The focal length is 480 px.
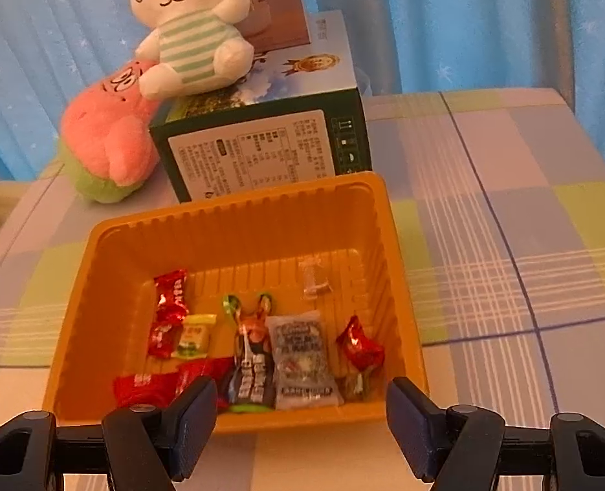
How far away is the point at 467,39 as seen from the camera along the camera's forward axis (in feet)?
2.194

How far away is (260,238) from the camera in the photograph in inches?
16.77

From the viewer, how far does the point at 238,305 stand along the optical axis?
0.393m

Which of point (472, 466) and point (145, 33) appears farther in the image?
point (145, 33)

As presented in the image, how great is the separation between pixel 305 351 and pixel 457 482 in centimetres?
28.1

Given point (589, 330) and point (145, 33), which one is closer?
point (589, 330)

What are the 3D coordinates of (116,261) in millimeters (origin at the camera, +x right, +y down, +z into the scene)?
(-173, 13, 428)

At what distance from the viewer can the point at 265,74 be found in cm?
46.0

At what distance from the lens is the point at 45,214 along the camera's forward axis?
60.2 centimetres

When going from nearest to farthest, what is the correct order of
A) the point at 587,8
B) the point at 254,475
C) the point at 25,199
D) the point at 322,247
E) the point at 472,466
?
the point at 472,466
the point at 254,475
the point at 322,247
the point at 587,8
the point at 25,199

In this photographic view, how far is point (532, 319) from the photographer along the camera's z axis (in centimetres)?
34.9

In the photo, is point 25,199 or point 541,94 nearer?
point 541,94

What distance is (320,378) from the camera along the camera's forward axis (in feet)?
1.070

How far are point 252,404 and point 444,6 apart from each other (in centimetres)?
62.2

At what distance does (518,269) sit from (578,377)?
11.2 cm

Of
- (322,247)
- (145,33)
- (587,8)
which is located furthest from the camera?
(145,33)

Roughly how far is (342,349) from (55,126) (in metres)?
1.057

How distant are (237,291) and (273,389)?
4.50 inches

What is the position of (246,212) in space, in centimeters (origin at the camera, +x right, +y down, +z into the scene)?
(-4.7, -2.8, 41.2)

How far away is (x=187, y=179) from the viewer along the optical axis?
473mm

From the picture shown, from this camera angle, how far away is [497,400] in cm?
31.1

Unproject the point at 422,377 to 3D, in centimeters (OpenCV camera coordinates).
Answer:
(7.1, 7.7, 27.2)

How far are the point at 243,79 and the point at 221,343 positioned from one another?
257mm
